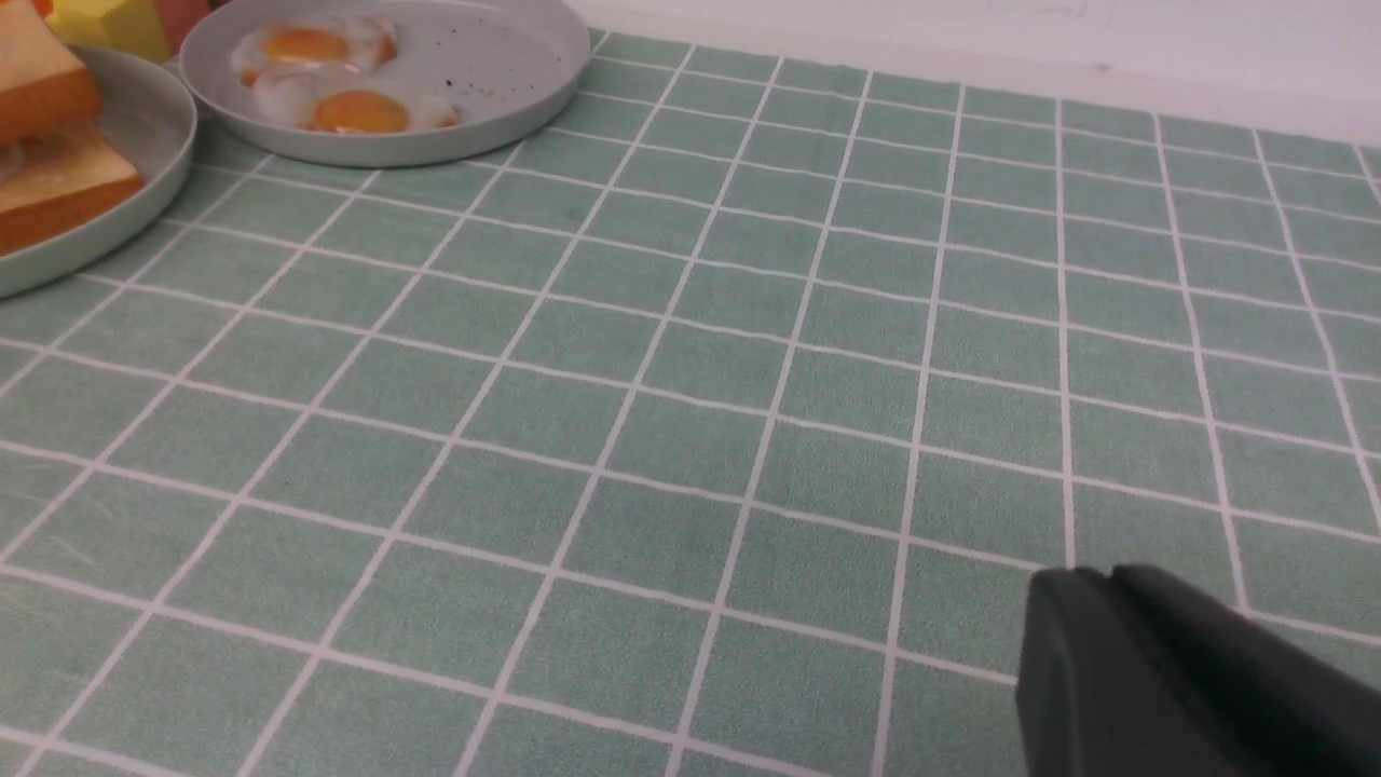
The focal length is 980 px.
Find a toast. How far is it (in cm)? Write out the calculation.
Pixel: (73, 179)
Edges: (40, 136), (75, 227)
Span in pixels = sqrt((75 - 40)**2 + (227 - 136)**2) = 97 px
Actual span ~ 3.8 cm
Distance = focal length * actual span / span in pixels = 980 * 3.8 / 97 = 38.4 cm
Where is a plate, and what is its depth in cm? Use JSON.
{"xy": [496, 55], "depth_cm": 50.6}
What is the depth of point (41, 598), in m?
0.262
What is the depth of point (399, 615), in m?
0.264
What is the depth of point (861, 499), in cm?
30.3
